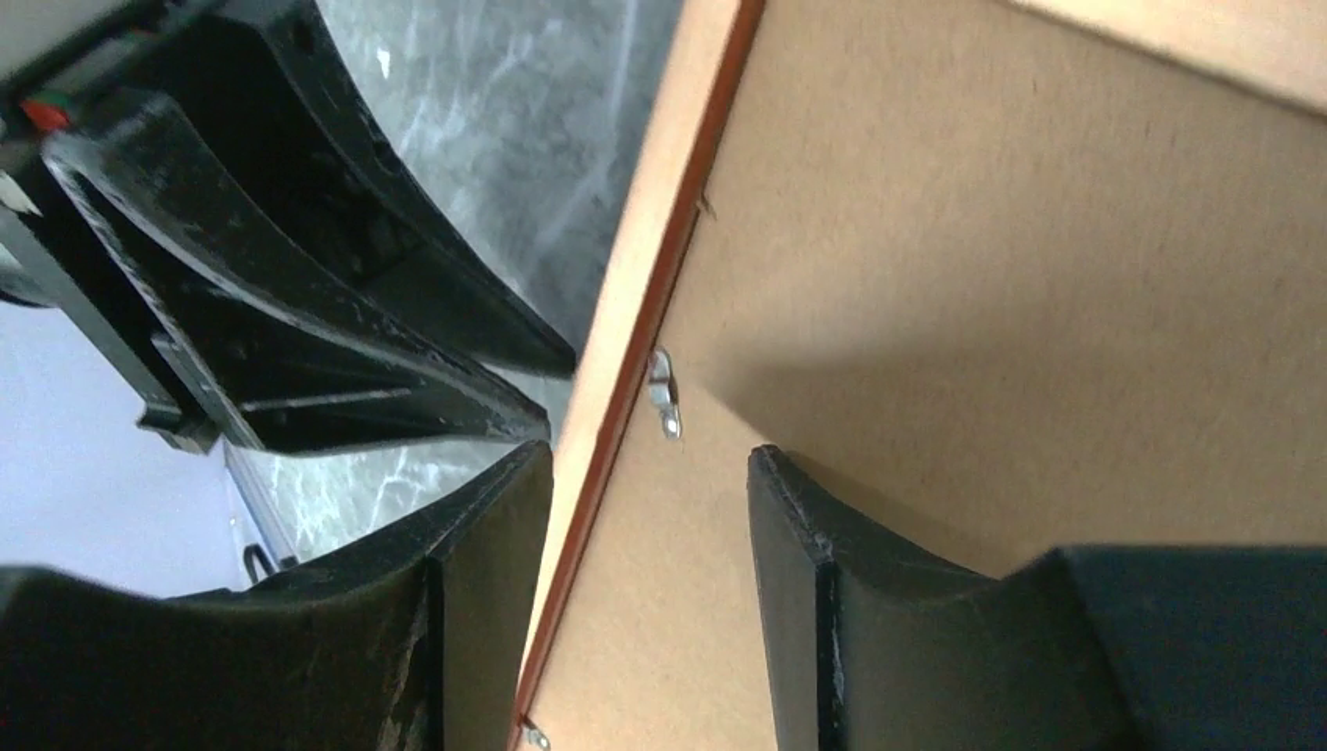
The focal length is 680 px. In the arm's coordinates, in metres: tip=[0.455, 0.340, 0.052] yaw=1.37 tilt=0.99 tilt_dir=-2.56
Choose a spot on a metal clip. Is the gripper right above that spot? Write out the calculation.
Metal clip: pixel (661, 384)
Going straight down, the gripper lands at: (722, 434)
Error right in the picture ≈ -0.019 m
Error up in the picture ≈ 0.009 m
Picture right, in the arm's axes = (cos(yaw), sin(yaw)) = (cos(1.37), sin(1.37)) = (0.199, 0.980)
Picture up, in the arm's axes = (-sin(yaw), cos(yaw)) = (-0.980, 0.199)
Move = error right · picture right + error up · picture up = -0.019 · (0.199, 0.980) + 0.009 · (-0.980, 0.199) = (-0.013, -0.017) m
Goal = tip + move = (0.455, 0.340) + (-0.013, -0.017) = (0.442, 0.323) m
Length of the move = √((-0.013)² + (-0.017)²) = 0.021 m
Lined up (within 0.02 m)? 0.021 ≥ 0.02, so no
